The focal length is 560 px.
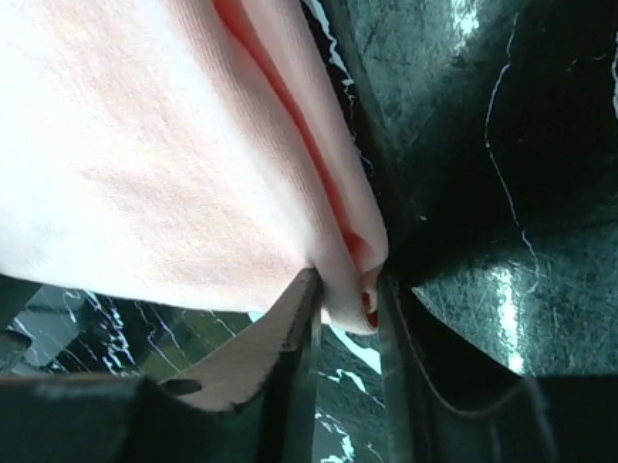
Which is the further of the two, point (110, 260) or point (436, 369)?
point (110, 260)

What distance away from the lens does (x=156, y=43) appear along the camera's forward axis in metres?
0.12

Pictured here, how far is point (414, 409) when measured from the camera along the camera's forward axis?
0.308ft

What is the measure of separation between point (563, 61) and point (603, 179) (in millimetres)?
24

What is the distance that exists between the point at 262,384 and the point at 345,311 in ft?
0.23

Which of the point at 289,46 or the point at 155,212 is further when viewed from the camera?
the point at 155,212

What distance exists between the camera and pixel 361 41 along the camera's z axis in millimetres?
105

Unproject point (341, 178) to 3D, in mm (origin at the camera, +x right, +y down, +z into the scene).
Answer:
(7, -12, 121)

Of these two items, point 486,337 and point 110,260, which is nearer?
point 486,337

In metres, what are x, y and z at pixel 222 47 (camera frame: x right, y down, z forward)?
(-0.016, -0.035, 0.105)

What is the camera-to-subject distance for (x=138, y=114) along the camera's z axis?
13.7 cm

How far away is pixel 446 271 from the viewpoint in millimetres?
134

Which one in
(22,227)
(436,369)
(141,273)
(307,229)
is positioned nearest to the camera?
(436,369)

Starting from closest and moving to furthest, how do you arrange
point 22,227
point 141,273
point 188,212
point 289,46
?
1. point 289,46
2. point 188,212
3. point 141,273
4. point 22,227

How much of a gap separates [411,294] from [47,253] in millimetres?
161

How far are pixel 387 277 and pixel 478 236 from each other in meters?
0.03

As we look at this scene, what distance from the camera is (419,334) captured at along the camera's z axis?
0.10m

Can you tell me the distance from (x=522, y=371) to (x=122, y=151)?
121 mm

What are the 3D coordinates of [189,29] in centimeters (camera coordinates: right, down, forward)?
(-2.2, -3.8, 10.4)

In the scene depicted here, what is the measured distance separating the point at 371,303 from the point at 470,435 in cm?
9.7

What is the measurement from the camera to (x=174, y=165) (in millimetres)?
144

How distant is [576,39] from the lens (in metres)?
0.08

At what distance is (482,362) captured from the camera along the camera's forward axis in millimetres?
84
